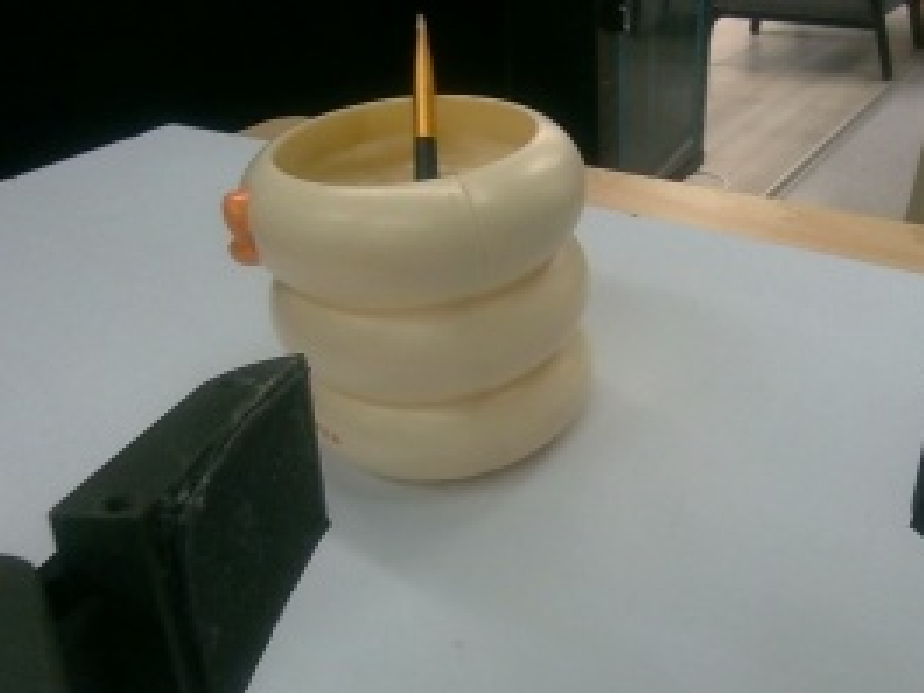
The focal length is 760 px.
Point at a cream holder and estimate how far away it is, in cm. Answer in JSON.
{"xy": [428, 271], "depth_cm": 19.9}
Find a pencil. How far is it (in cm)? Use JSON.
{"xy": [425, 120], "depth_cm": 23.8}
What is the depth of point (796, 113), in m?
2.711
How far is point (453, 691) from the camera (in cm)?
19.1
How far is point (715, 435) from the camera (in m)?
0.263
